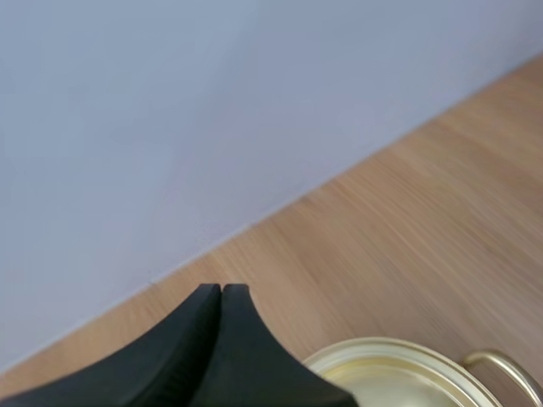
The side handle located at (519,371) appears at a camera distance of 236 mm.
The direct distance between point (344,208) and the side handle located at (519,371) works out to 254 mm.
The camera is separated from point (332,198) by 476 mm.
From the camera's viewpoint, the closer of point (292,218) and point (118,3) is point (118,3).
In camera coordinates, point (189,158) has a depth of 376 mm.
